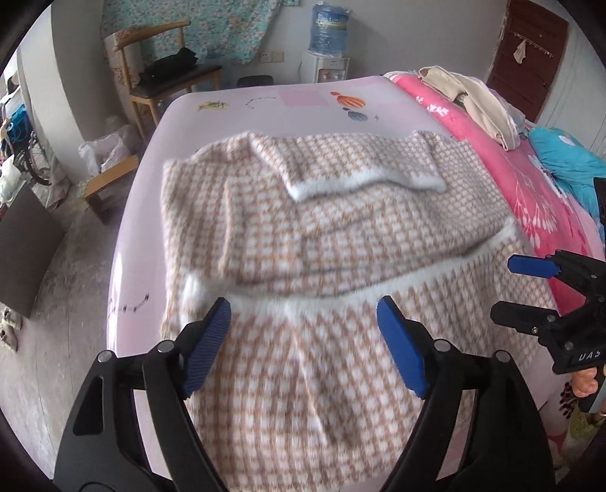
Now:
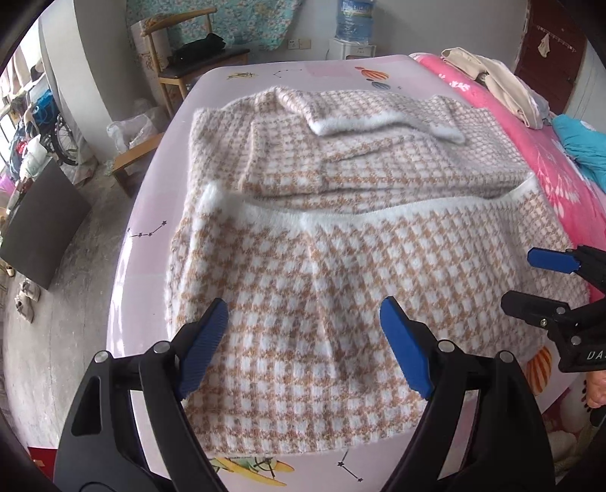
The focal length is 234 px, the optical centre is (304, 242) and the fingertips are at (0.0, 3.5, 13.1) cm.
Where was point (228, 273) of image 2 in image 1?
[222, 363]
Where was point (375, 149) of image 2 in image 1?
[355, 219]
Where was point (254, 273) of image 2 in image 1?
[245, 361]
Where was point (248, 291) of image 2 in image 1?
[243, 378]
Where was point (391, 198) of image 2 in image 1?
[371, 274]
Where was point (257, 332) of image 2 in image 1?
[257, 414]
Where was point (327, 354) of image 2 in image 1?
[318, 428]
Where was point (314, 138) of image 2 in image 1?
[292, 205]
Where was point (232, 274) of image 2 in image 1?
[225, 363]
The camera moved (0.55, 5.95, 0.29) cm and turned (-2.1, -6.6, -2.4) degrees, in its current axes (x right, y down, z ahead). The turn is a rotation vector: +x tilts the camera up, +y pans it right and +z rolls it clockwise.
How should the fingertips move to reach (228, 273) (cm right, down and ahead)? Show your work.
Same point in image 1: (222, 363)
Lens distortion: too large to triangulate
Estimated depth: about 15.1 cm
Right of the camera: about -5.1 cm
Down from the camera: about 2.1 cm
Offset = (right, down, depth) - fingertips = (-5.1, 2.1, 15.1) - (0.0, 3.5, 13.1) = (-5.1, -1.4, 2.0) cm
Would the fingertips close on that exact spot? no
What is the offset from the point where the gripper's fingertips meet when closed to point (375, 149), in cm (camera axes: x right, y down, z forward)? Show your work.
Same point in image 1: (355, 219)
Lens distortion: too large to triangulate
Estimated depth: about 19.4 cm
Right of the camera: about 6.4 cm
Down from the camera: about -8.4 cm
Offset = (right, down, depth) - fingertips = (6.4, -8.4, 19.4) - (0.0, 3.5, 13.1) = (6.4, -11.9, 6.3) cm
Would the fingertips close on that exact spot? no
